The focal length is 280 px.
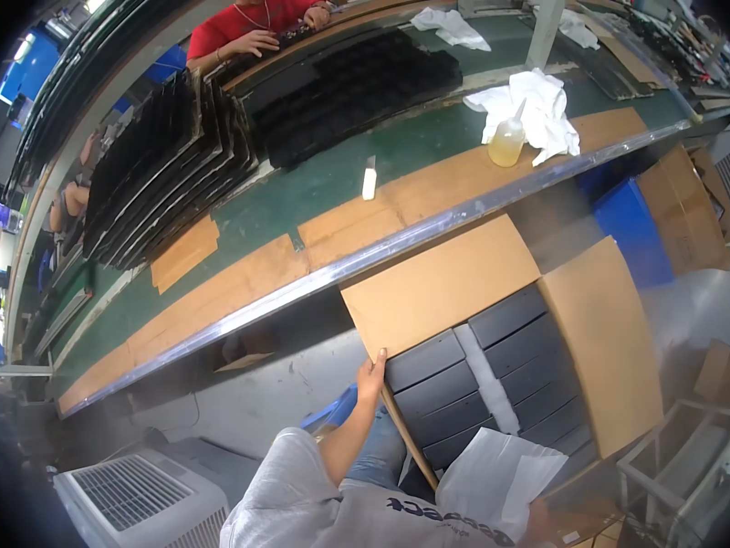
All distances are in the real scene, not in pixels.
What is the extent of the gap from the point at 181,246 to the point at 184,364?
3.599 feet

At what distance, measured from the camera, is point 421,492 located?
0.565m

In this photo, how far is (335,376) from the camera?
49.56 inches

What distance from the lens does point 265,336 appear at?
4.058 ft

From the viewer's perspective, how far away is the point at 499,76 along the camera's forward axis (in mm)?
527

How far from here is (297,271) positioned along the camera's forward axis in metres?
0.547

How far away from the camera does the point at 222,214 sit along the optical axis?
2.010 ft

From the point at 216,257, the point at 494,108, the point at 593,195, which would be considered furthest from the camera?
the point at 593,195

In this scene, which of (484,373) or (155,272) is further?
(155,272)

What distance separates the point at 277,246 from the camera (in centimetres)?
56.7

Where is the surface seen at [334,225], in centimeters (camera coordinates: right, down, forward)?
(-6.0, -9.6, 54.7)

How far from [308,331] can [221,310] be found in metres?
0.718

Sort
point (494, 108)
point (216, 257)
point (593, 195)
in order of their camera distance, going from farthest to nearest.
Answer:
point (593, 195) > point (216, 257) > point (494, 108)

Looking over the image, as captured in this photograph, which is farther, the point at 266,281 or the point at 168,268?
the point at 168,268

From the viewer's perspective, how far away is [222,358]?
1294 millimetres

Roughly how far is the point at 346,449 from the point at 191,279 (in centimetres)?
53.6

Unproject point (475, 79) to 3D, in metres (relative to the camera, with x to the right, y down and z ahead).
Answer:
(0.268, -0.485, 0.533)

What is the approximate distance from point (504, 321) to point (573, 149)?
42.7 centimetres

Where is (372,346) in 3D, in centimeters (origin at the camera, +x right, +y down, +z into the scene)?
(1.5, 15.0, 57.0)

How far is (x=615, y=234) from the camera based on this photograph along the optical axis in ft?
2.992

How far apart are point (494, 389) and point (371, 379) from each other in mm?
264

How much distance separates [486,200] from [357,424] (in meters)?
0.473

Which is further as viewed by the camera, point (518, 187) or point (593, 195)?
point (593, 195)
